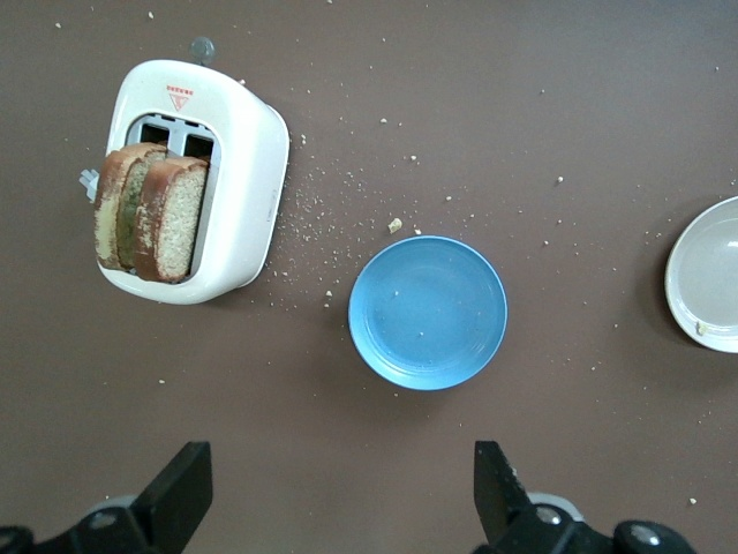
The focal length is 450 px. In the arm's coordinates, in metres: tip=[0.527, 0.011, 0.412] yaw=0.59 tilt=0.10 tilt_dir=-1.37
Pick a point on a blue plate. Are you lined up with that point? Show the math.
Blue plate: pixel (429, 305)
Going straight down, the gripper lands at: (376, 274)
Gap right in the picture ≈ 0.067 m
Gap up in the picture ≈ -0.042 m
Picture right, in the arm's axes = (cos(yaw), sin(yaw)) = (cos(0.59), sin(0.59)) = (0.831, 0.556)
Picture up, in the arm's axes = (-sin(yaw), cos(yaw)) = (-0.556, 0.831)
Move = gap right · picture right + gap up · picture up = 0.067 · (0.831, 0.556) + (-0.042) · (-0.556, 0.831) = (0.079, 0.002) m
New position = tip + move = (0.527, 0.011) + (0.079, 0.002) = (0.606, 0.013) m
Distance to move = √(0.079² + 0.002²) = 0.079 m
Lined up (within 0.02 m)? 0.079 ≥ 0.02, so no
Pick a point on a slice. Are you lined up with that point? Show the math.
Slice: pixel (167, 214)
Going straight down, the gripper lands at: (376, 274)
Gap right in the picture ≈ -0.157 m
Gap up in the picture ≈ 0.084 m
Picture right, in the arm's axes = (cos(yaw), sin(yaw)) = (cos(0.59), sin(0.59)) = (0.831, 0.556)
Picture up, in the arm's axes = (-sin(yaw), cos(yaw)) = (-0.556, 0.831)
Move = gap right · picture right + gap up · picture up = -0.157 · (0.831, 0.556) + 0.084 · (-0.556, 0.831) = (-0.177, -0.017) m
New position = tip + move = (0.527, 0.011) + (-0.177, -0.017) = (0.350, -0.006) m
Distance to move = √((-0.177)² + (-0.017)²) = 0.178 m
Lined up (within 0.02 m)? 0.178 ≥ 0.02, so no
